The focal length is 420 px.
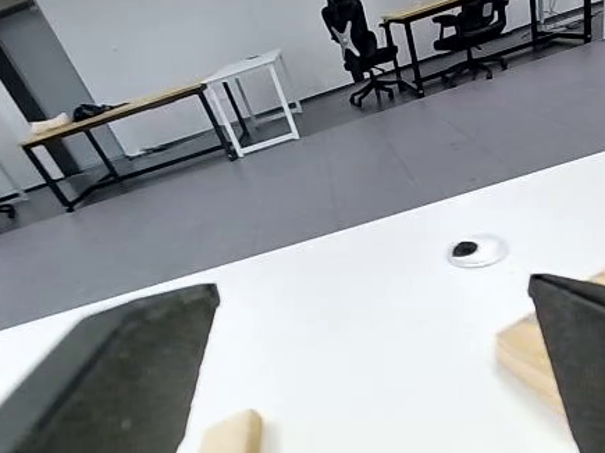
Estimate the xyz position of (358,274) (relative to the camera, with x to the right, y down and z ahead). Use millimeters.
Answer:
(61, 53, 454)

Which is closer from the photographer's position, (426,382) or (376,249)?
(426,382)

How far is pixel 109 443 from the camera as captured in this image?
6.1 cm

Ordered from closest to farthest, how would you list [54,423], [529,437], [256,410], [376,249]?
[54,423] → [529,437] → [256,410] → [376,249]

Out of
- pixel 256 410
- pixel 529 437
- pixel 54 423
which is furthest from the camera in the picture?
pixel 256 410

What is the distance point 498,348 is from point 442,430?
7.5 centimetres

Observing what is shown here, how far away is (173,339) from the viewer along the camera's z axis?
80mm

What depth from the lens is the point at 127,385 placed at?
66 mm

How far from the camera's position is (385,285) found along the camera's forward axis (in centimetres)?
42.1

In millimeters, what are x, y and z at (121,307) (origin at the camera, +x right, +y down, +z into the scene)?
(-30, 14, 73)

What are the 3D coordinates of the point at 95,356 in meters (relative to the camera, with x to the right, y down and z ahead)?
(-0.030, 0.019, 0.062)

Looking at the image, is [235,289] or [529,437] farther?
[235,289]

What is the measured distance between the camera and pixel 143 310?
74mm

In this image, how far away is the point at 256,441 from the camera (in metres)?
0.288

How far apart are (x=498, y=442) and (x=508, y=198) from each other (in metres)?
0.321

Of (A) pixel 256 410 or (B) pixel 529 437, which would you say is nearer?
(B) pixel 529 437

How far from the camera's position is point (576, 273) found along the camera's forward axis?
0.347m

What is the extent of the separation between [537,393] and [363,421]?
0.395 feet

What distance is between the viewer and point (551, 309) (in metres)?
0.081

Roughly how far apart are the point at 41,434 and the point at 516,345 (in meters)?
0.295

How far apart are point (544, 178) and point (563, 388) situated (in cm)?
49.2

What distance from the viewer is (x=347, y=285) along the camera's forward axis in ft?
1.455

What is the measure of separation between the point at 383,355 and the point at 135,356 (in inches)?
11.79
